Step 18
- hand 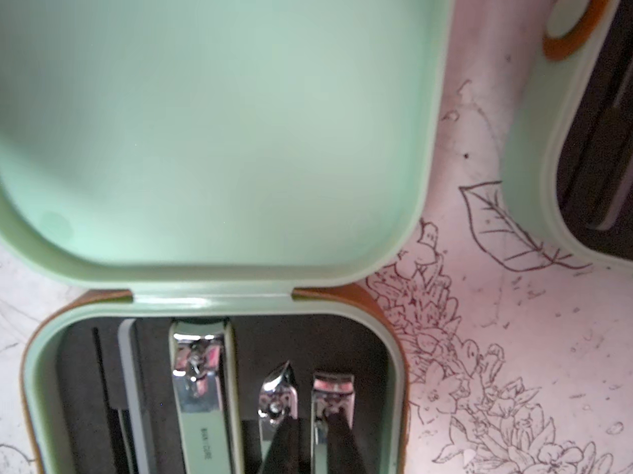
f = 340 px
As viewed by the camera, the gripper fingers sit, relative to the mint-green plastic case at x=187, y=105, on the right.
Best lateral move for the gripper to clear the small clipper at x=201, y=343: right.
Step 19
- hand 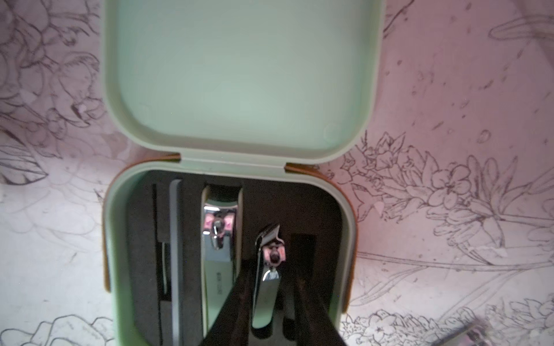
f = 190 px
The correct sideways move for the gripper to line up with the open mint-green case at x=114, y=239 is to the left.
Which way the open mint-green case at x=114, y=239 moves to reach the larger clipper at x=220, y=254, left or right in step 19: right.
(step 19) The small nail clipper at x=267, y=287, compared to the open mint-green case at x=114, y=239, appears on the right side in the image.
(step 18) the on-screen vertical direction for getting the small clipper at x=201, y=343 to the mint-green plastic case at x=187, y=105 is up
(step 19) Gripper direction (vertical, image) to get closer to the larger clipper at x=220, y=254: up.
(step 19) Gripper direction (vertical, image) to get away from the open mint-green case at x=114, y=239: down.
